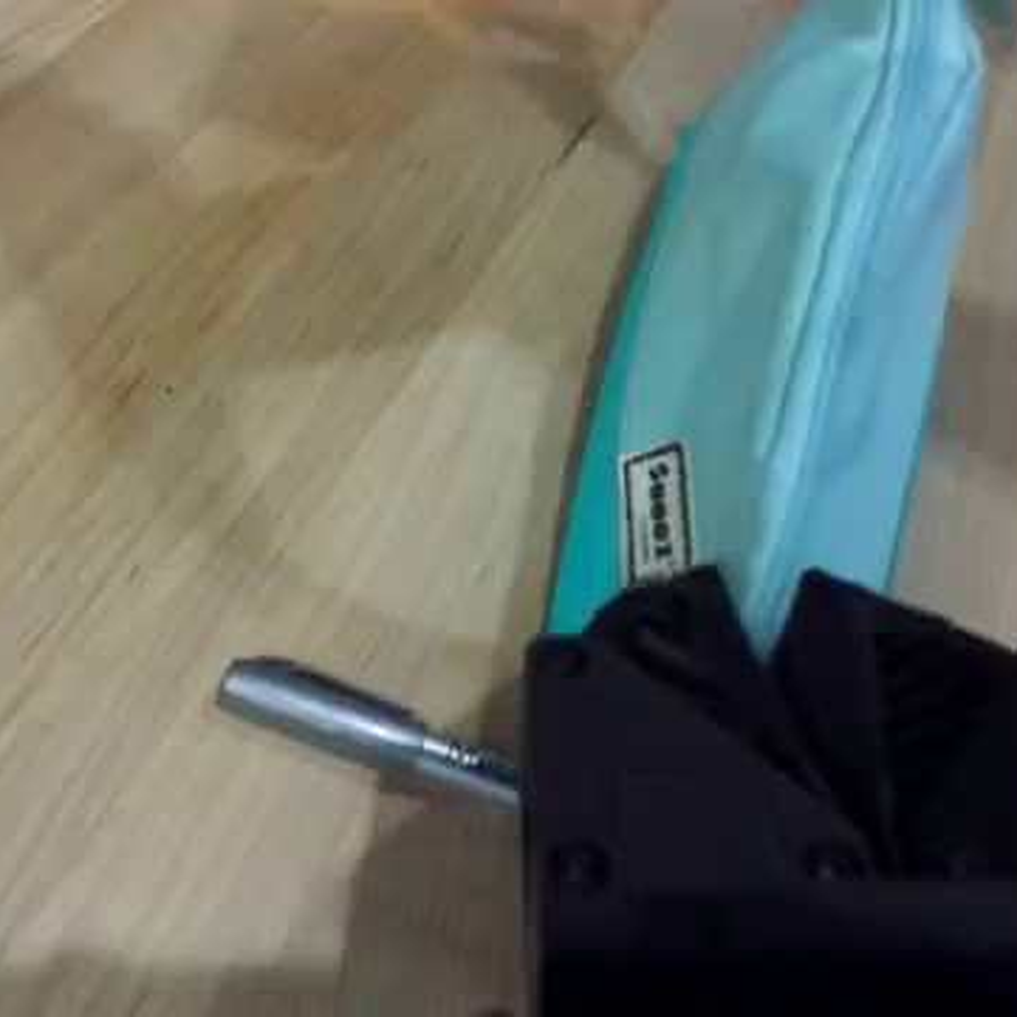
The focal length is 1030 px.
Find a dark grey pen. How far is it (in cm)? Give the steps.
Location: (363, 724)
Edge pixels: (360, 763), (386, 698)
Apparent size = sqrt((386 - 360)**2 + (763 - 698)**2) = 70 px
True size ~ 1.5 cm
Depth = focal length * true size / apparent size = 1030 * 1.5 / 70 = 22.1 cm
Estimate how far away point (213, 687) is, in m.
0.23
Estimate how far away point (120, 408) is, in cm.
25.1
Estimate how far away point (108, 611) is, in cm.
22.8
